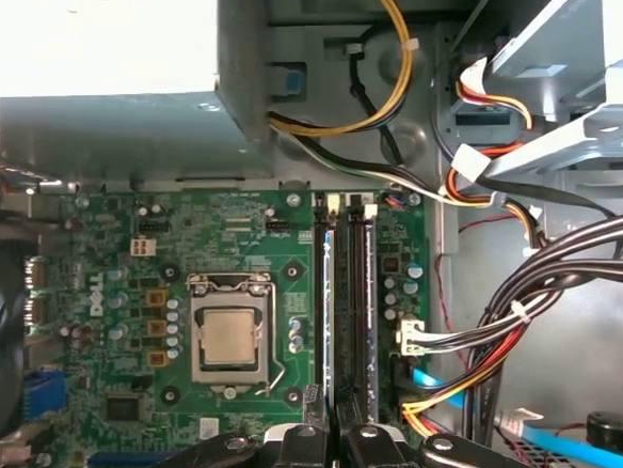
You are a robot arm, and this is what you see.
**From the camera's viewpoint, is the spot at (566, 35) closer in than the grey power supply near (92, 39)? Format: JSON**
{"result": false}

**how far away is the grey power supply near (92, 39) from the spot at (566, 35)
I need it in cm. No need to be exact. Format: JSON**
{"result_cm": 17}

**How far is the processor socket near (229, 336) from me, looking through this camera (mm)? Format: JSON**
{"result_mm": 251}

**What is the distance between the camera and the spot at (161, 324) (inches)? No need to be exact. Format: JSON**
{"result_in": 10}

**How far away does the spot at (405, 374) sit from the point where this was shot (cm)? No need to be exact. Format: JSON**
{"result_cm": 24}

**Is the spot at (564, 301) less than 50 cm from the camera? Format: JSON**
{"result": true}

